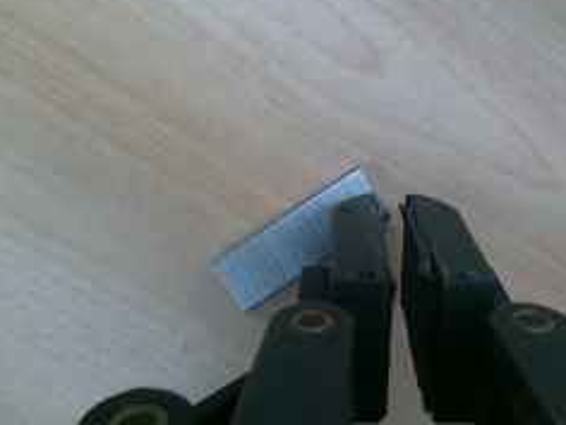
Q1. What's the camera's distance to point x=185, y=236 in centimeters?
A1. The camera is 11.6 cm from point x=185, y=236.

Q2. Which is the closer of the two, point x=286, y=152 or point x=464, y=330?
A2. Point x=464, y=330 is in front.

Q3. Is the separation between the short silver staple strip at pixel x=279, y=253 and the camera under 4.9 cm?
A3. nope

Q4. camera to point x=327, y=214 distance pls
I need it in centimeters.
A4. Depth: 10.5 cm.

